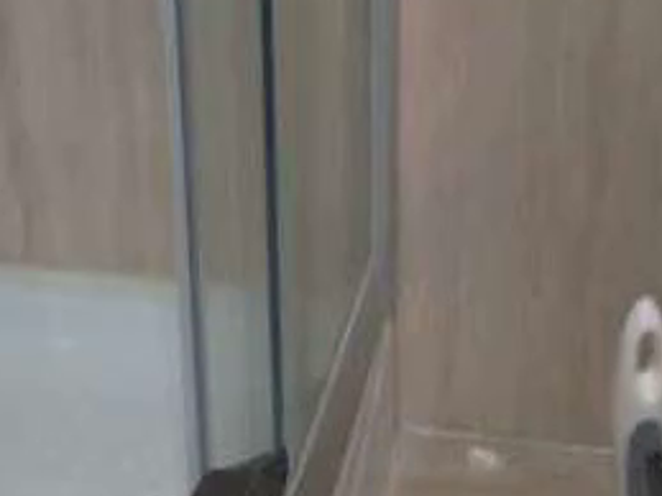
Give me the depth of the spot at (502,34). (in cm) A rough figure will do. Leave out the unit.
88

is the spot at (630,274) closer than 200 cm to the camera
Yes

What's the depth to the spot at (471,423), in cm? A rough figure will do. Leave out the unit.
97

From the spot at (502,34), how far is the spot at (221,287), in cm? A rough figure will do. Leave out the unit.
46

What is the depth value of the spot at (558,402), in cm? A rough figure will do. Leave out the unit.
96

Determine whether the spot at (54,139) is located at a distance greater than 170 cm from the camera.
No

